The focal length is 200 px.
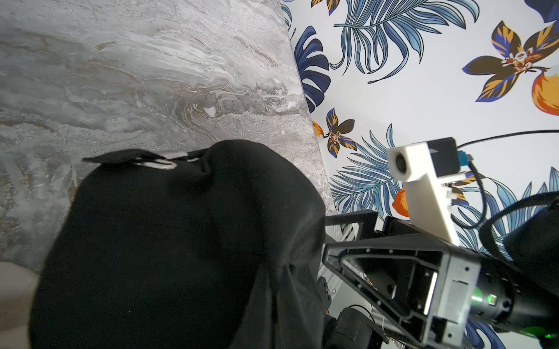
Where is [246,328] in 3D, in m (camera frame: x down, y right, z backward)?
(0.048, -0.009, -0.061)

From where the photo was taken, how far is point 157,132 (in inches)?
10.58

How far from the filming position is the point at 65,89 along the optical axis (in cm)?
21.0

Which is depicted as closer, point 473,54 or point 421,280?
point 421,280

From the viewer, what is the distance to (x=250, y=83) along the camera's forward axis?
0.400m

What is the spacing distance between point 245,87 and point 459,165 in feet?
1.124

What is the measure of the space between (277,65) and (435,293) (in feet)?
1.516

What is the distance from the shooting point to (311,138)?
532mm

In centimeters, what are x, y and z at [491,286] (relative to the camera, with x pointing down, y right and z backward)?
(9.2, 17.5, -15.8)

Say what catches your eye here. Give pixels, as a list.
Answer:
- cap [169, 241]

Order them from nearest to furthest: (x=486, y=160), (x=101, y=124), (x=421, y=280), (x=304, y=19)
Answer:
1. (x=421, y=280)
2. (x=101, y=124)
3. (x=486, y=160)
4. (x=304, y=19)

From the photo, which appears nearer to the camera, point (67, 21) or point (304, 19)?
point (67, 21)

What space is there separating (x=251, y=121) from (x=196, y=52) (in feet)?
0.459

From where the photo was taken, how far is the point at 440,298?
147 mm

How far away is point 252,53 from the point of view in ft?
1.355

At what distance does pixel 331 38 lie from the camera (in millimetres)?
525

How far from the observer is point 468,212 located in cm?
43.0

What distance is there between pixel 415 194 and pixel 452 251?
0.069 m
